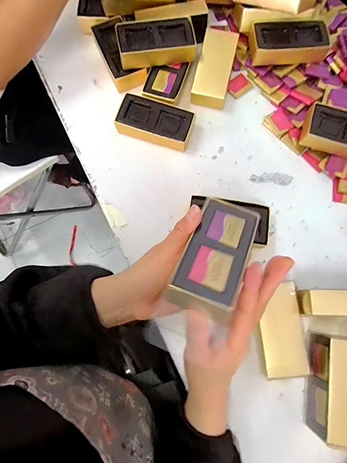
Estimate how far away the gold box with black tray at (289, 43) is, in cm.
44.5
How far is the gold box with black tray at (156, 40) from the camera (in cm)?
42.8
